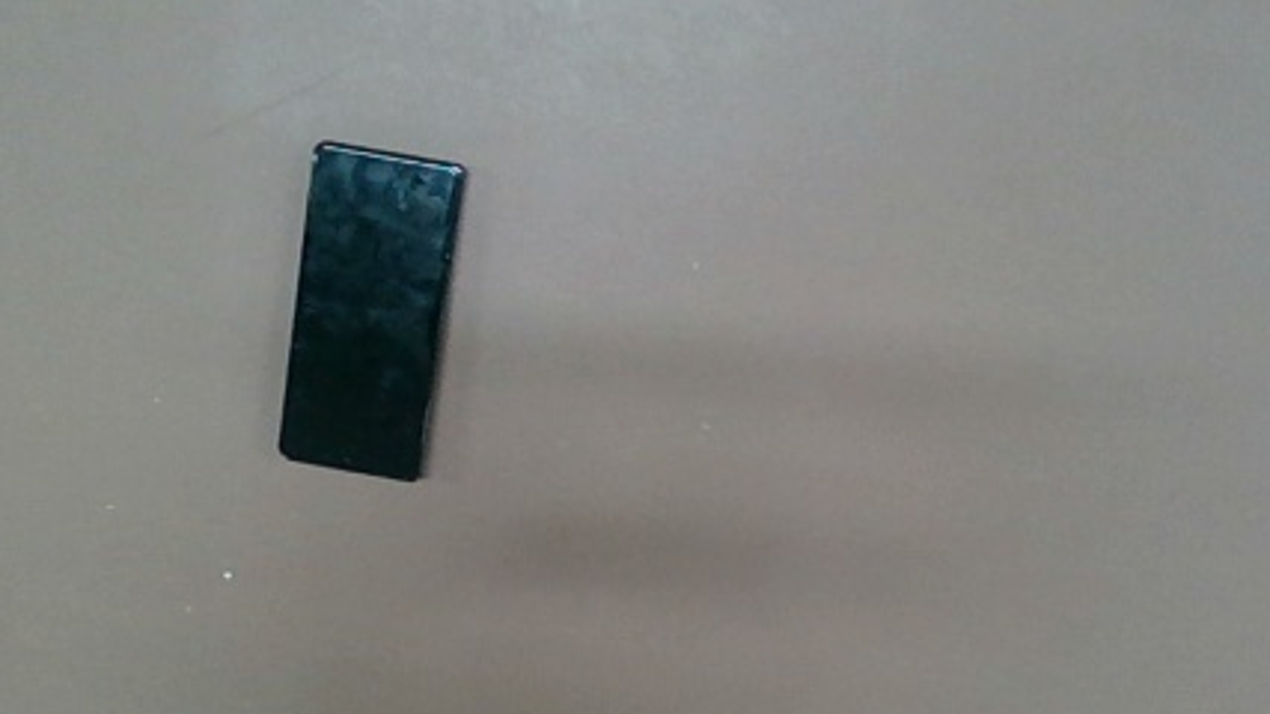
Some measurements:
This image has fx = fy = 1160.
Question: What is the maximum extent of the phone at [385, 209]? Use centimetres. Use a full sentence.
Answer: The longest measurement of the phone at [385, 209] is around 15.7 centimeters.

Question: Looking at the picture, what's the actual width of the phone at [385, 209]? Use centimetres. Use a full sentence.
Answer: For the phone at [385, 209], the width is 7.1 centimeters.

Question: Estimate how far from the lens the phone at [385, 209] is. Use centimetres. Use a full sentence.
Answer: The distance from the camera to the phone at [385, 209] is 54.9 centimeters.

